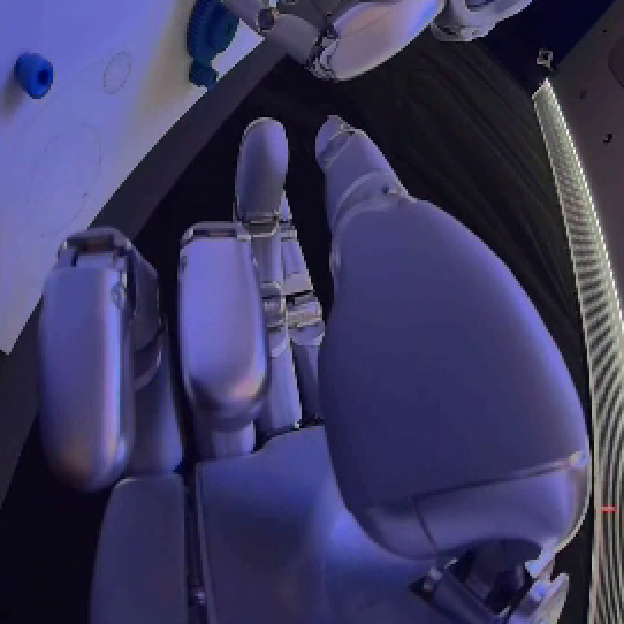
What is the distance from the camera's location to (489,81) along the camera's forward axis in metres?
1.596

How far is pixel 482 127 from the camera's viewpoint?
1.317 metres

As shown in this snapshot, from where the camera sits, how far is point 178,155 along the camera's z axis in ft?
1.034

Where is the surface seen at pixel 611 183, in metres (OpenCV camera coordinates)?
(1.769, -0.533, 1.210)

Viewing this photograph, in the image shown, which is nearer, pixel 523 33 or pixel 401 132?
pixel 401 132

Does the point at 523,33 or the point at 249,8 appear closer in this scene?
the point at 249,8

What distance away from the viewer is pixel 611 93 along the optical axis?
1202 millimetres

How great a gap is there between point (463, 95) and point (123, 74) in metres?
1.689

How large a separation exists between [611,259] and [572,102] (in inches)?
46.40

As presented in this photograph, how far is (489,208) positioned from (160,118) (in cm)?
126.8

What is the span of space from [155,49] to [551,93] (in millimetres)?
2968

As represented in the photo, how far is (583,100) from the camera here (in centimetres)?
145.8

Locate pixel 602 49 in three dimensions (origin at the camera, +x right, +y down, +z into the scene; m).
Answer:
(2.140, -1.471, 1.262)

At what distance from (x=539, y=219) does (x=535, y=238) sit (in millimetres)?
181

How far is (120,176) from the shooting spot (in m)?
0.223

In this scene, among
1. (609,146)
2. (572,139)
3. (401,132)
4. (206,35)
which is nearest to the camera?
(206,35)

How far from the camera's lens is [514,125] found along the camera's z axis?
157.8 cm

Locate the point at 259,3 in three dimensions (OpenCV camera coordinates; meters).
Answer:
(-0.038, -0.150, 0.151)

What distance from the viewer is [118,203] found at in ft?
0.791

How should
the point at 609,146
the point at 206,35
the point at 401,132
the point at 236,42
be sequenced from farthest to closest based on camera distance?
the point at 609,146 > the point at 401,132 > the point at 236,42 > the point at 206,35

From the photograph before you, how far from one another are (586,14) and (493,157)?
1.762m

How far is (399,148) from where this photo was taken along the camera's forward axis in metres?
0.957
